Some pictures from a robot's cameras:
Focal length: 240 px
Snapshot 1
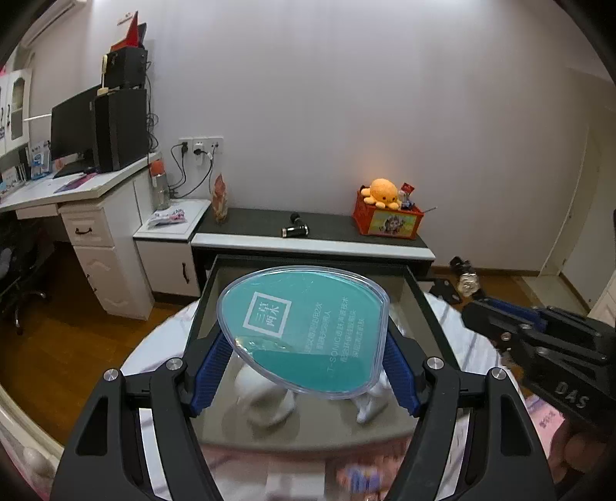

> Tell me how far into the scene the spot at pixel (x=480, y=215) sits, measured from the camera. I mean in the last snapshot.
1.382m.
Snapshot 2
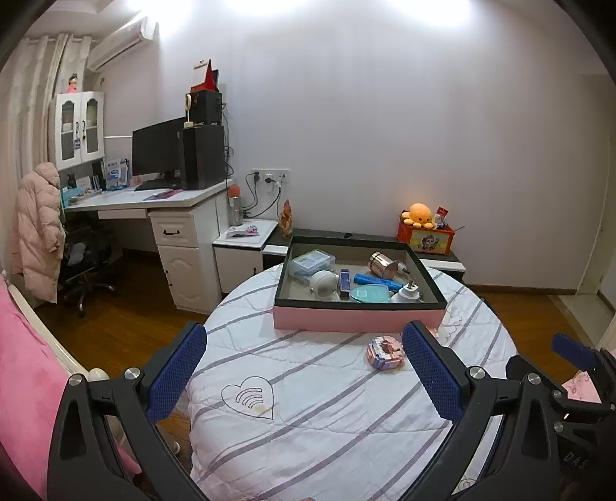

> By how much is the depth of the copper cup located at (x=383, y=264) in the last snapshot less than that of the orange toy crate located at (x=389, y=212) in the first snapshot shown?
0.627m.
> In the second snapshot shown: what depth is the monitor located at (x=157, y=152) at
1.296m.
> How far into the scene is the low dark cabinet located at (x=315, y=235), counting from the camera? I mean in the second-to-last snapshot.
1.098m.
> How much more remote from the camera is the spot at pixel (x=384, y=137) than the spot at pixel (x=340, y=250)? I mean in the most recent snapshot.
0.688m.
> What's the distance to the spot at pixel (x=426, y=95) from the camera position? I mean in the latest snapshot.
1.070m.
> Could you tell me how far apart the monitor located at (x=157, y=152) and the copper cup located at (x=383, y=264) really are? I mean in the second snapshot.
1.584m.
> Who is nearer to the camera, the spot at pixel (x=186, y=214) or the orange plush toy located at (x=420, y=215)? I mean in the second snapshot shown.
The spot at pixel (x=186, y=214).
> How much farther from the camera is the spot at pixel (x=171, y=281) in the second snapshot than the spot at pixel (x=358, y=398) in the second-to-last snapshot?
1.081m.
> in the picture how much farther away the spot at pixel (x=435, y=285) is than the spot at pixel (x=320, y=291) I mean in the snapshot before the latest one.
1.408m.
